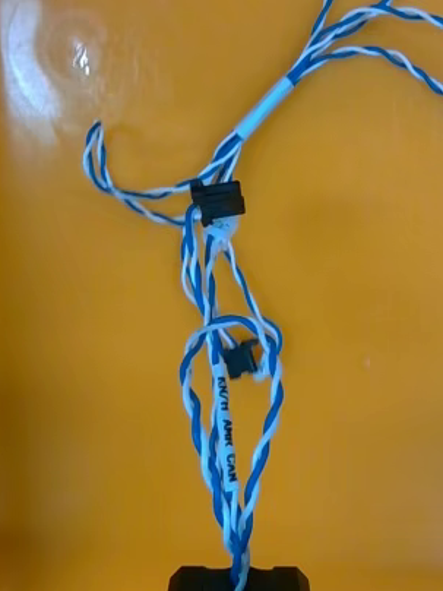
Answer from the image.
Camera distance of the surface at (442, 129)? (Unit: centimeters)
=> 15.8 centimeters
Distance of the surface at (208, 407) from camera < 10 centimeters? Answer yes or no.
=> No
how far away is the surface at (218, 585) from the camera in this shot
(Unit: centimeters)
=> 9.6 centimeters
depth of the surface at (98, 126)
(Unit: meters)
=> 0.168 meters
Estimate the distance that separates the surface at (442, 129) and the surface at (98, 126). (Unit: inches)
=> 3.8 inches
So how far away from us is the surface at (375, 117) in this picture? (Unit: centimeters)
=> 15.9 centimeters
